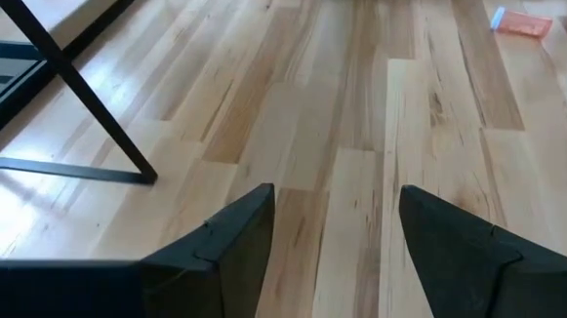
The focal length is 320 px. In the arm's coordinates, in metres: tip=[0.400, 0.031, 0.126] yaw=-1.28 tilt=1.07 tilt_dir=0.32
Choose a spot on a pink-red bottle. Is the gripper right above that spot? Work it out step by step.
Pink-red bottle: at (510, 21)
Where the gripper would land: (343, 306)
Error right in the image ≈ 0.232 m
Error up in the image ≈ 0.321 m
Image right, in the arm's axes = (cos(yaw), sin(yaw)) = (cos(-1.28), sin(-1.28)) = (0.287, -0.958)
Image up, in the arm's axes = (-sin(yaw), cos(yaw)) = (0.958, 0.287)
Move = error right · image right + error up · image up = 0.232 · (0.287, -0.958) + 0.321 · (0.958, 0.287) = (0.374, -0.130) m
New position = tip + move = (0.400, 0.031) + (0.374, -0.130) = (0.774, -0.099) m
Length of the move = √(0.374² + (-0.130)²) = 0.396 m
Lined up (within 0.02 m)? 0.396 ≥ 0.02, so no
